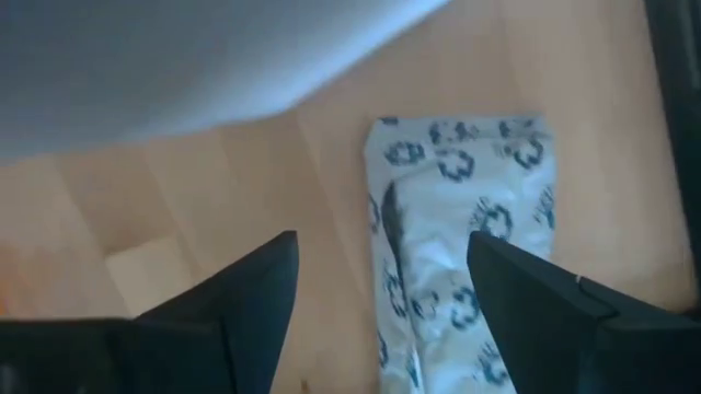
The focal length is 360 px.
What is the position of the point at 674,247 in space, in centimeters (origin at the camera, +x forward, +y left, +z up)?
(24.9, -22.9, -3.6)

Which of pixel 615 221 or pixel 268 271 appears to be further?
pixel 615 221

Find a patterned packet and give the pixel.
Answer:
(461, 241)

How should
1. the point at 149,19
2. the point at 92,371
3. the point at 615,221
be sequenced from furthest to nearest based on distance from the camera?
the point at 615,221
the point at 149,19
the point at 92,371

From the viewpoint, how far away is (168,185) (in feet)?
0.67

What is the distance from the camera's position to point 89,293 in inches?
8.13

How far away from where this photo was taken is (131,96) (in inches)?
7.59

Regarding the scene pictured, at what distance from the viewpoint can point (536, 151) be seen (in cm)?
19.7

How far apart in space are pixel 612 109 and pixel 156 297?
12.30 inches

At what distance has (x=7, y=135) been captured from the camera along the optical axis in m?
0.19

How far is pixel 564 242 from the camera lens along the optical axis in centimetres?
24.0

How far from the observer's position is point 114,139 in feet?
0.64

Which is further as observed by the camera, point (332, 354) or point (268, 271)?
point (332, 354)

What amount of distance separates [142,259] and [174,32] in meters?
0.13

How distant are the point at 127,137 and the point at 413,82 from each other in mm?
167

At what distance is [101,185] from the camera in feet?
0.65

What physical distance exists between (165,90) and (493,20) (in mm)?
195

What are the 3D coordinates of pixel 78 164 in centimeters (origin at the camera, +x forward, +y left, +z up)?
(19.6, 15.3, 1.8)
